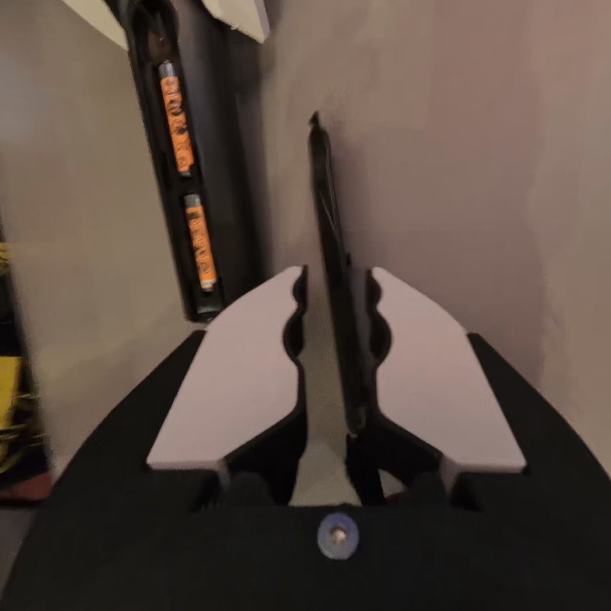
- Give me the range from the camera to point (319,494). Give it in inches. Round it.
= 7
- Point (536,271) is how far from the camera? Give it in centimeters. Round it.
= 11
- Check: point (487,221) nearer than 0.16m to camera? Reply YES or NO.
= YES
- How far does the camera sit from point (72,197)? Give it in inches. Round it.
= 10
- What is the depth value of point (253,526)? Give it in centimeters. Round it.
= 5
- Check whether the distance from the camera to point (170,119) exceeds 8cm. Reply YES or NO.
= YES
